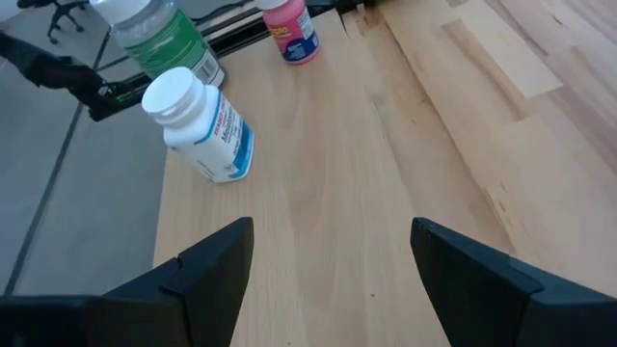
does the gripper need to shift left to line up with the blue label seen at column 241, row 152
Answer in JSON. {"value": true}
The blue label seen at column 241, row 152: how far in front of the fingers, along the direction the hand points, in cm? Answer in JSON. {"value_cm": 13.5}
